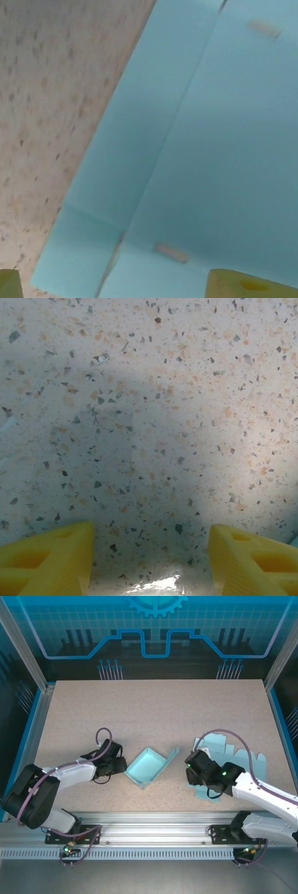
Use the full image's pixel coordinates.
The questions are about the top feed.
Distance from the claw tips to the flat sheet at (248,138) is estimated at 14 centimetres.
